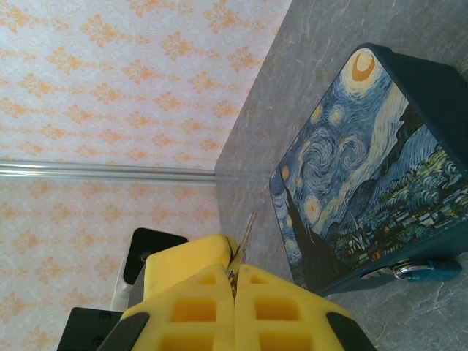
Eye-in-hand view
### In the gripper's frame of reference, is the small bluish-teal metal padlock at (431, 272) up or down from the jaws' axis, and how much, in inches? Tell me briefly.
Go 2.7 in down.

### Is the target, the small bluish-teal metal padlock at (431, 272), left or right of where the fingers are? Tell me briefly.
Right, no doubt.

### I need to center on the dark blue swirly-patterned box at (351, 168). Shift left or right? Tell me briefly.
Should be right.

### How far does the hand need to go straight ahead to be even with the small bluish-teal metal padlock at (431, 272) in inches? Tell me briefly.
2.8 in ahead.

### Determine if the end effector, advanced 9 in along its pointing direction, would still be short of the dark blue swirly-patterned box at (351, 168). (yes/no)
no

